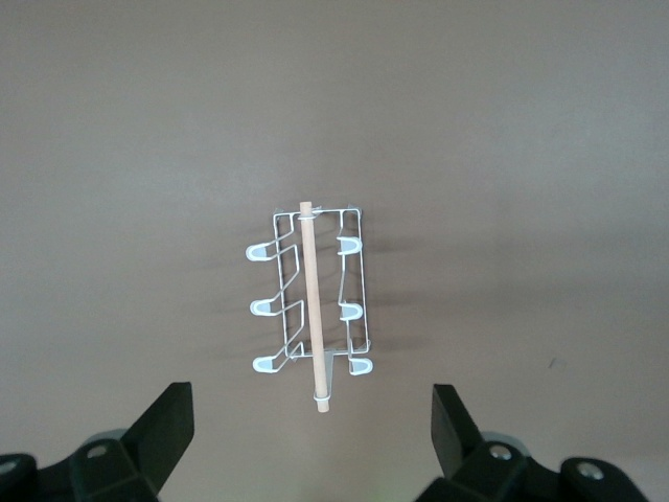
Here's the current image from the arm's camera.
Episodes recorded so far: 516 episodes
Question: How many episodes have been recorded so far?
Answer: So far, 516 episodes have been recorded.

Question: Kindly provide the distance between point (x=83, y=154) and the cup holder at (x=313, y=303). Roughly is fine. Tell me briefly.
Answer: About 0.46 meters apart.

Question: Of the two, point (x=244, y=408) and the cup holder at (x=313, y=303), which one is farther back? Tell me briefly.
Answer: It would be point (x=244, y=408).

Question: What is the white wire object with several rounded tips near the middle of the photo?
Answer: It looks like a wire rack or holder with rounded tips on its prongs.

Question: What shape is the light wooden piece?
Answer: It is a long, straight, thin rod.

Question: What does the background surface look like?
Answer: It is a plain, smooth, greyish-beige surface with soft reflections and shadows.

